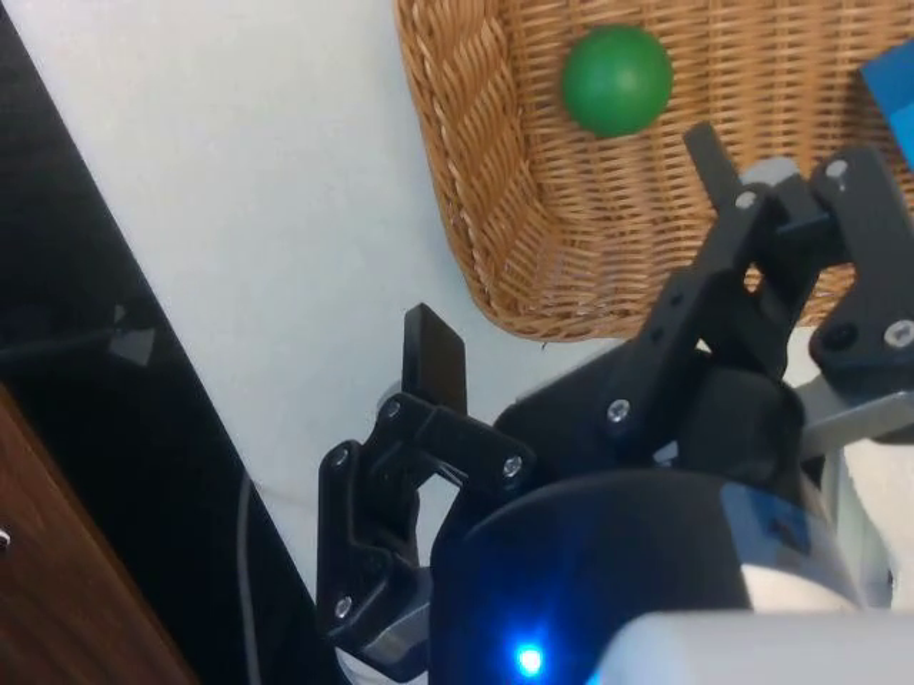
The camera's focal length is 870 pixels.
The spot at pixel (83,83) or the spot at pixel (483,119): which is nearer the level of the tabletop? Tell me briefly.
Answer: It's the spot at pixel (83,83).
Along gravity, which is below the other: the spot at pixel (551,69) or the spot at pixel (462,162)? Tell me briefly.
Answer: The spot at pixel (551,69) is lower.
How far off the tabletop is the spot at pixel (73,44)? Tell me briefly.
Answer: It's 0.0 centimetres up.
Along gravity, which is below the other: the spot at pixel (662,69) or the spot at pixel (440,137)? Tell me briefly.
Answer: It's the spot at pixel (662,69).
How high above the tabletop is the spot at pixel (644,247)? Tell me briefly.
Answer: It's 2.1 centimetres up.
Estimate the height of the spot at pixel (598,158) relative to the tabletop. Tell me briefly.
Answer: Its height is 1.6 centimetres.
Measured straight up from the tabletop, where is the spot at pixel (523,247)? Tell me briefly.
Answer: Its height is 3.4 centimetres.
